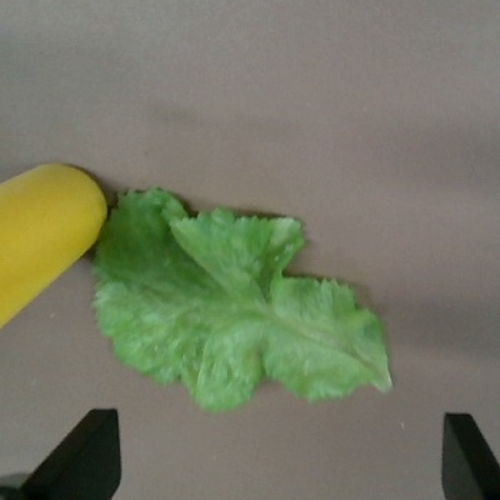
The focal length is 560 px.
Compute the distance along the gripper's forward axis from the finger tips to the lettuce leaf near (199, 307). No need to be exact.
13 cm along the approach axis.

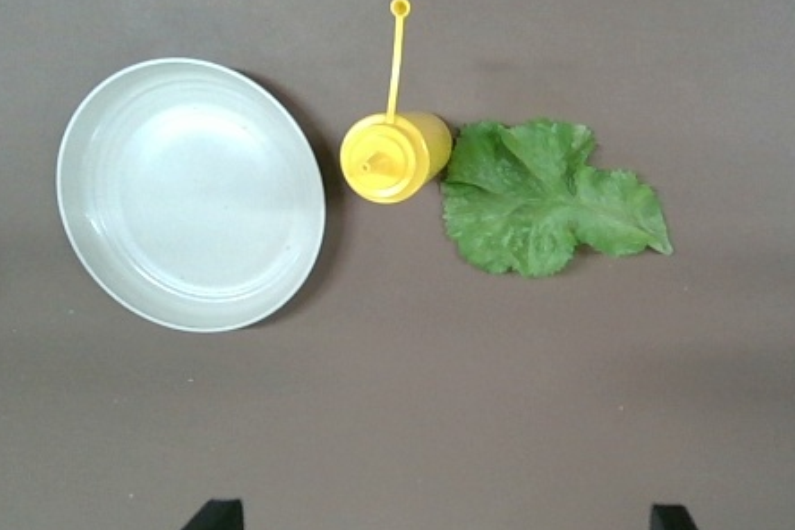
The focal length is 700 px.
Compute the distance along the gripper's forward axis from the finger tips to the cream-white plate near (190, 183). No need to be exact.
36 cm along the approach axis.

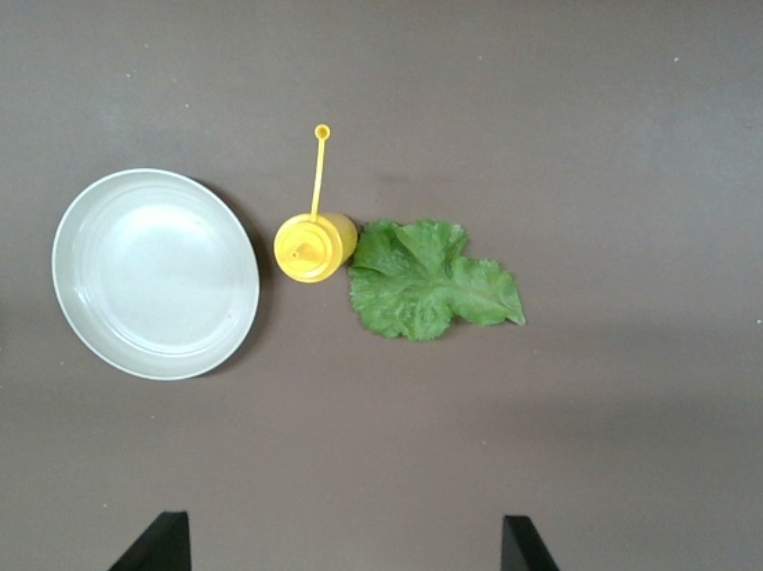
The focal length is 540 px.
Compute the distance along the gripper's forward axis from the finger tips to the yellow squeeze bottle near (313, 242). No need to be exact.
20 cm along the approach axis.

